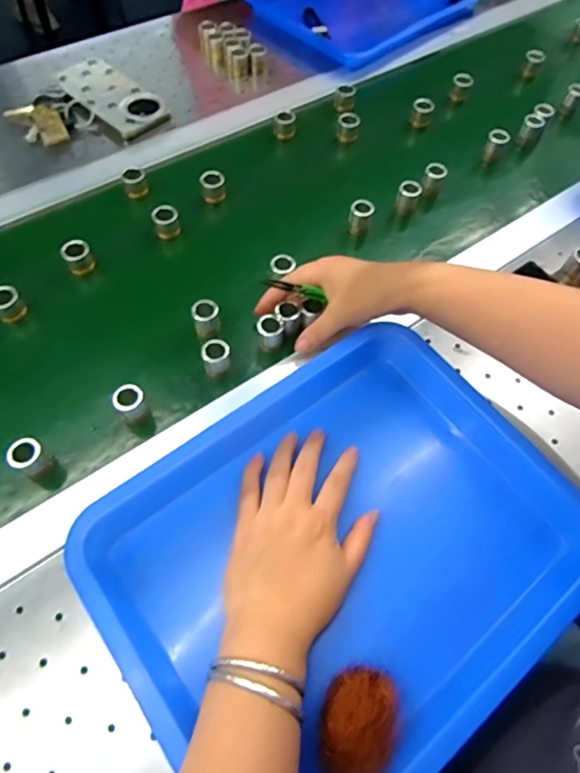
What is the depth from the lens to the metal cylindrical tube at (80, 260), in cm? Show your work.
Edges: (68, 240), (90, 274)
True span parallel to the image plane ≈ 4.0 cm
Span in the image = sqrt((90 - 68)^2 + (274 - 240)^2) = 40 px
Focal length ≈ 490 px
Depth = focal length * true span / span in the image = 490 * 4.0 / 40 = 49.0 cm
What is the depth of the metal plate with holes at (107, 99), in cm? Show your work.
Edges: (72, 65), (152, 129)
True span parallel to the image plane ≈ 12.9 cm
Span in the image = sqrt((152 - 72)^2 + (129 - 65)^2) = 102 px
Depth = focal length * true span / span in the image = 490 * 12.9 / 102 = 62.0 cm
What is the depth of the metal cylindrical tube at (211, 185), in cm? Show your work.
Edges: (213, 169), (213, 205)
True span parallel to the image plane ≈ 3.9 cm
Span in the image = 205 - 169 = 36 px
Depth = focal length * true span / span in the image = 490 * 3.9 / 36 = 53.1 cm
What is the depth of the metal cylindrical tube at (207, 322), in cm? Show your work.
Edges: (205, 299), (205, 340)
True span parallel to the image plane ≈ 3.8 cm
Span in the image = 340 - 299 = 41 px
Depth = focal length * true span / span in the image = 490 * 3.8 / 41 = 45.4 cm
